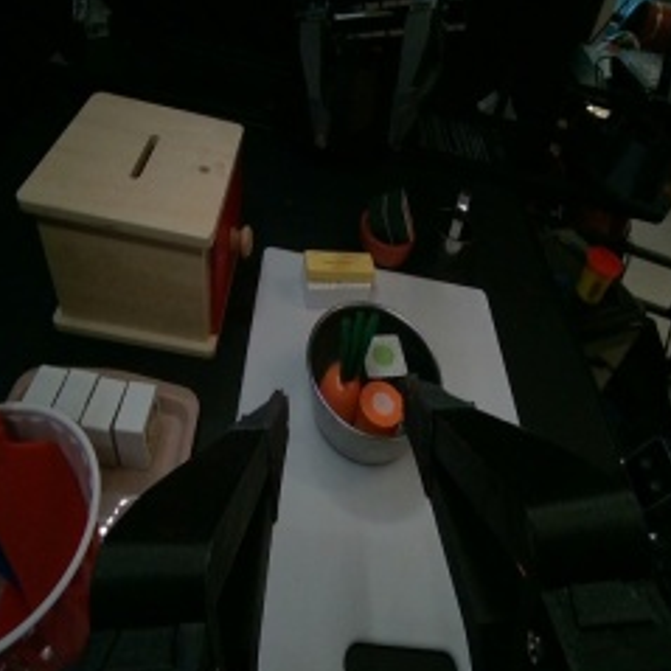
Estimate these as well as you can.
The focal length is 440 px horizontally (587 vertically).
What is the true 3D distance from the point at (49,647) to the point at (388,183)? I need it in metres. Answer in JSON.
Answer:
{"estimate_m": 0.509}
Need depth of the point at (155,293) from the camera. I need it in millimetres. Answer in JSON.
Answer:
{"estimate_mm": 351}
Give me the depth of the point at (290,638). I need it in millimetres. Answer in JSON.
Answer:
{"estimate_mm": 276}
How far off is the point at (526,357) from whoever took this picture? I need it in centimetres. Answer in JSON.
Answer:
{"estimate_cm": 45.7}
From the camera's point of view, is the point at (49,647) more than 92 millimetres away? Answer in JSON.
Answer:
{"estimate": true}
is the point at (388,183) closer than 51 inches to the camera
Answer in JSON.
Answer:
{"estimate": true}
